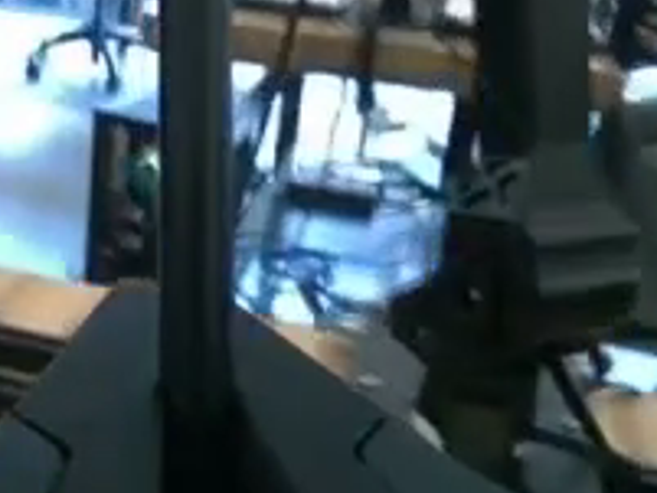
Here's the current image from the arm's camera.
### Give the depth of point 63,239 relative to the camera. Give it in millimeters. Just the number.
2869

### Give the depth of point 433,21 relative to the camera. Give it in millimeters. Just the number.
1848

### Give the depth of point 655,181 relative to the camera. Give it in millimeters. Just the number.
2226

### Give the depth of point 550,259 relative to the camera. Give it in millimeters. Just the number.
503

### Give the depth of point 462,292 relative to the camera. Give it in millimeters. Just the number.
531

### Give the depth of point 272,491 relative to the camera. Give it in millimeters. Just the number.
71

